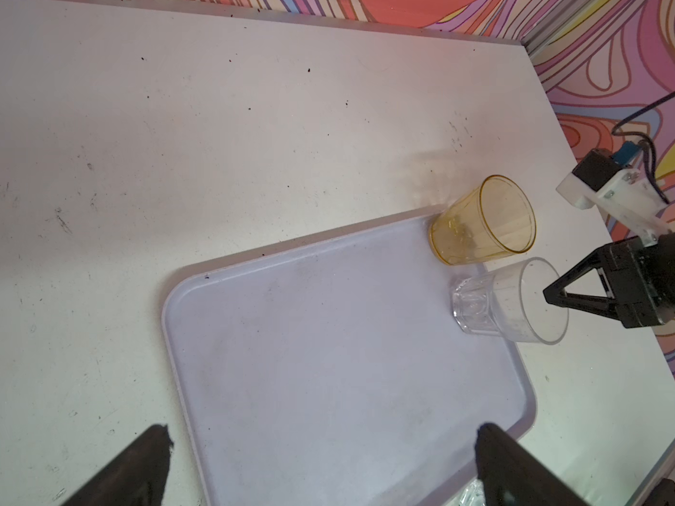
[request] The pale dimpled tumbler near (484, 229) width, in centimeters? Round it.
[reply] 7 cm
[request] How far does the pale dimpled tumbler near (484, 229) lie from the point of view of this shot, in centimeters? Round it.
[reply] 32 cm
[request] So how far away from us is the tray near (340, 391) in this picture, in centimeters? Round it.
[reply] 31 cm
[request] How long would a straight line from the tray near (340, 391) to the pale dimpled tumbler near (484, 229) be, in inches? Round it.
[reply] 8 in
